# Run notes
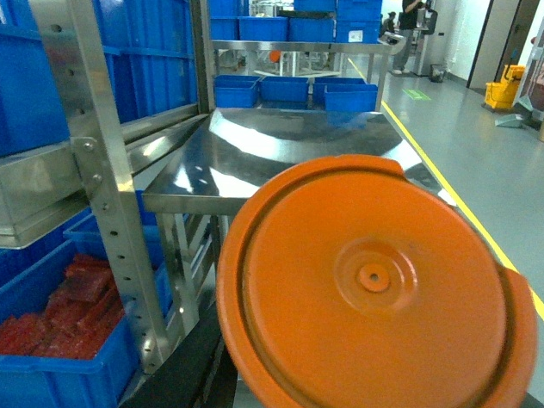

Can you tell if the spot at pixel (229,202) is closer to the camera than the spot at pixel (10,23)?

Yes.

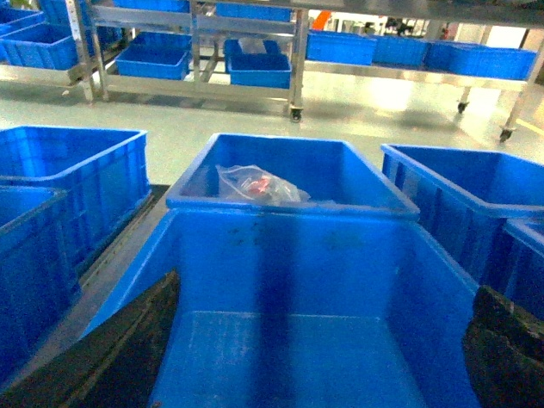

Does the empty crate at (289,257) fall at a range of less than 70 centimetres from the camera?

Yes.

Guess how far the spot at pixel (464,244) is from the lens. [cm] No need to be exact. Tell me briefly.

Around 54 centimetres.

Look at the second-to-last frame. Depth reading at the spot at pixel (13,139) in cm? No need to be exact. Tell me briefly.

The camera is 50 centimetres from the spot at pixel (13,139).

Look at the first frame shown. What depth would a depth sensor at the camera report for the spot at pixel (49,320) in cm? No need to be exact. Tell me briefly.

That's 82 centimetres.

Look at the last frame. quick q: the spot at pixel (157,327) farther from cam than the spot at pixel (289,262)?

No.

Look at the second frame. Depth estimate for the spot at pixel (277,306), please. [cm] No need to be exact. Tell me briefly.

Estimated at 48 centimetres.

